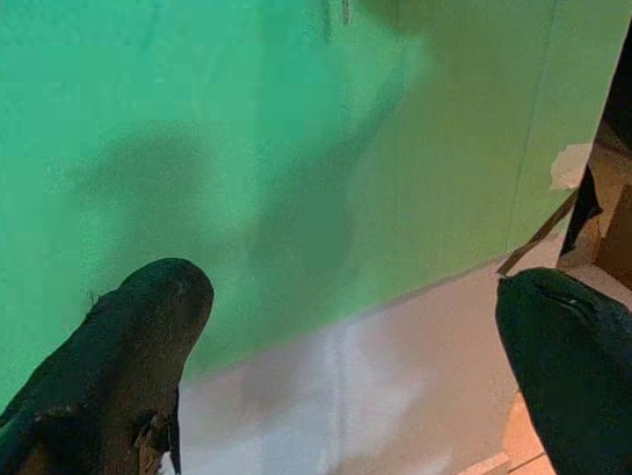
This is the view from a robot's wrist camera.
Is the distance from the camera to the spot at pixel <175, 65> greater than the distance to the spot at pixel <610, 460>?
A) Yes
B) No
A)
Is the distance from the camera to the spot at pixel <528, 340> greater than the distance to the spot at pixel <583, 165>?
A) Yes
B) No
B)
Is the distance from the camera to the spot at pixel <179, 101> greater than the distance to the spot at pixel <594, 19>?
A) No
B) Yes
A)
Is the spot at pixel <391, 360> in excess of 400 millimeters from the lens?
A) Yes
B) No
A)
